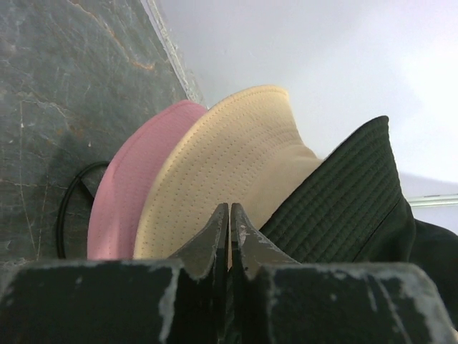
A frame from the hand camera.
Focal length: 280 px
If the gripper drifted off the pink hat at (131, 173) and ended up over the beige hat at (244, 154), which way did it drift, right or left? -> right
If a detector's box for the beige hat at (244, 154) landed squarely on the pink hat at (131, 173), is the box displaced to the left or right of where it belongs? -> left
